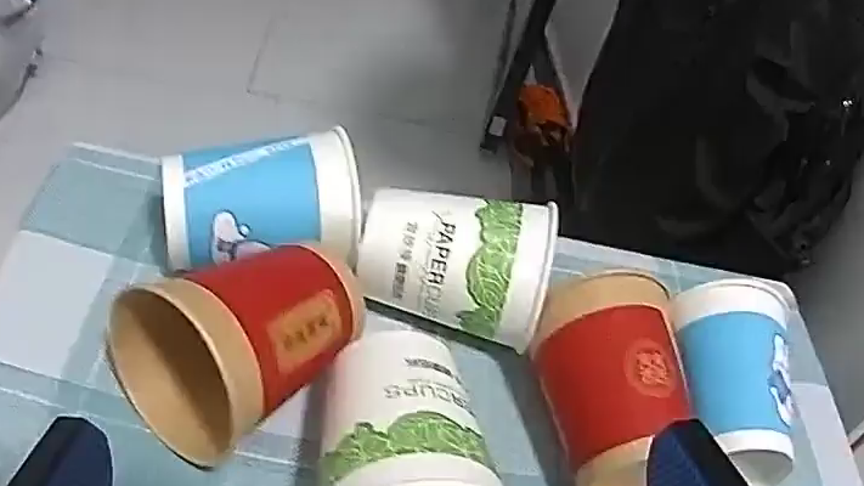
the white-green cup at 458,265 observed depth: 12.0 inches
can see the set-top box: N
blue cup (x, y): 744,380
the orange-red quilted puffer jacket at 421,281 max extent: Not visible
